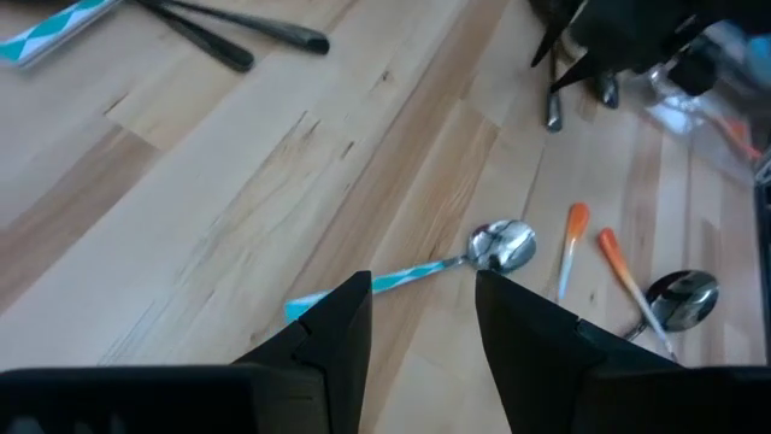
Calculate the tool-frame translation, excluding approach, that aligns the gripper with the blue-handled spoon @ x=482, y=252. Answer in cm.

Go 5.3 cm to the right and 5.6 cm down.

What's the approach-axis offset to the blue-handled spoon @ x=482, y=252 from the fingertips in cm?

Approximately 14.8 cm.

